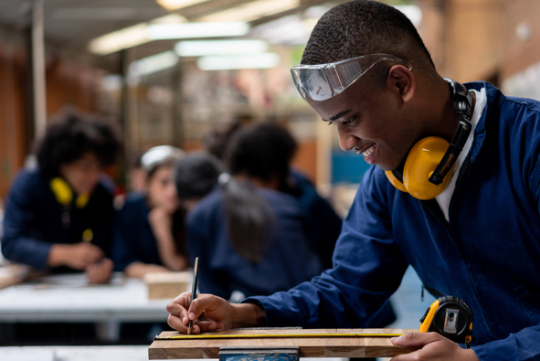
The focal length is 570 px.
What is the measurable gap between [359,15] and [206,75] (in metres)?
9.68

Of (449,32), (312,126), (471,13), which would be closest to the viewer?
(471,13)

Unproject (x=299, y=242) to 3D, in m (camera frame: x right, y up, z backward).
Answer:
(0.12, -0.25, -2.27)

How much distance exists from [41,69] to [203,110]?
495 cm

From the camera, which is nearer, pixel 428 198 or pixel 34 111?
pixel 428 198

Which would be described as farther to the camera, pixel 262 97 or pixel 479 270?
pixel 262 97

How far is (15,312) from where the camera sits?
2.39 m

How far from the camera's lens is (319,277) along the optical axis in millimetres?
1354

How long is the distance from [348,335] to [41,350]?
3.63ft

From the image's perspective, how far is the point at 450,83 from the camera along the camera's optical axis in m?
1.19

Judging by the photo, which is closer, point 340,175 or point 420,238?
point 420,238

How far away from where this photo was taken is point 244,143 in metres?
2.43

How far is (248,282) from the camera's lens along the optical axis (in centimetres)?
216

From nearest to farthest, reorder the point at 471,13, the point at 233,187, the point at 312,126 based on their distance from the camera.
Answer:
the point at 233,187 < the point at 471,13 < the point at 312,126

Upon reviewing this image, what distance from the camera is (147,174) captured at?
3311 millimetres

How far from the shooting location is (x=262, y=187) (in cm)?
246

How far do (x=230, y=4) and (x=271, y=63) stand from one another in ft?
8.62

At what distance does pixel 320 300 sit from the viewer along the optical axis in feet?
4.20

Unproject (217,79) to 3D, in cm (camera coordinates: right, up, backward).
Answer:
(-96, 185, -1061)

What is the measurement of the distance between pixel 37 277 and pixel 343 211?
5.63m

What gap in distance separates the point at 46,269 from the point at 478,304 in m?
2.34

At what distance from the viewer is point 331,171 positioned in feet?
38.2

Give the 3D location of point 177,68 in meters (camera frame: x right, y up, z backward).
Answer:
(-1.66, 2.03, -10.42)
